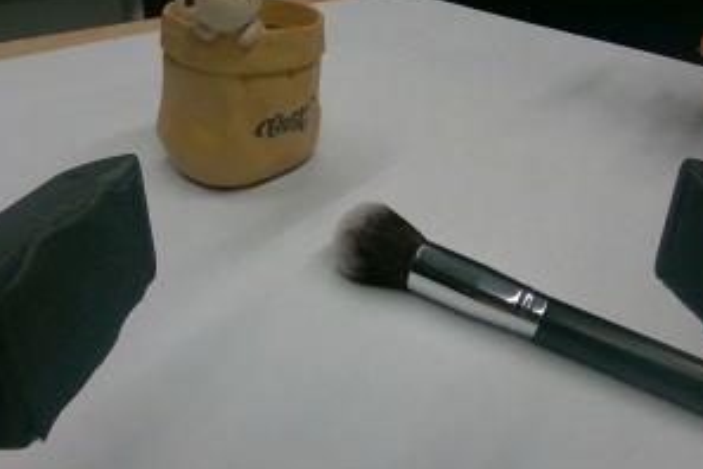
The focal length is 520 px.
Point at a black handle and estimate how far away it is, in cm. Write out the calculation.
Pixel: (581, 335)
Edge pixels: (655, 392), (674, 348)
Size in pixels = √((674 - 655)² + (392 - 348)²) = 48 px
True size ≈ 1.6 cm
Distance from the camera = focal length × true size / size in pixels = 520 × 1.6 / 48 = 17.3 cm
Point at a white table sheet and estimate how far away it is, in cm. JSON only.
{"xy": [514, 129], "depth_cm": 35.6}
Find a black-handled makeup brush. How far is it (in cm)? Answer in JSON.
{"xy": [389, 259], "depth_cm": 20.0}
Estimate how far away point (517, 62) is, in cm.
48.6
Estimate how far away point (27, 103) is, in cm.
31.2
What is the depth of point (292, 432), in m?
0.15
